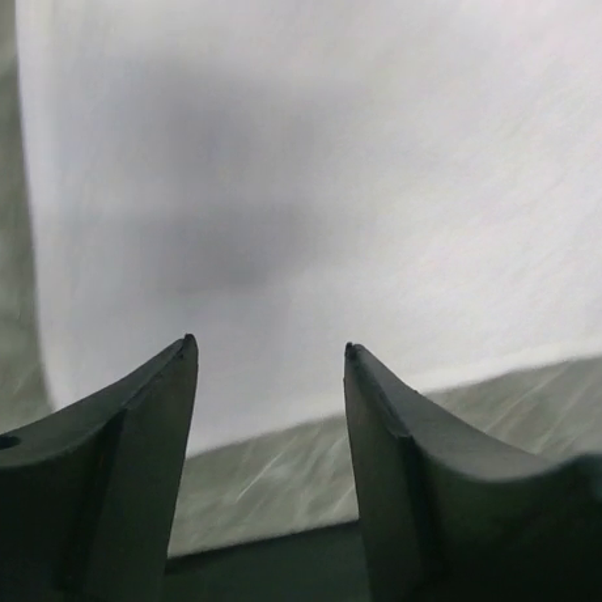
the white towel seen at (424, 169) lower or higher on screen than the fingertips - higher
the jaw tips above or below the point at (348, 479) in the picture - above
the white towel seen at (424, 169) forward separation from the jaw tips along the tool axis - 11 centimetres
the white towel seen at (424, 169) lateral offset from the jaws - 6 centimetres to the right
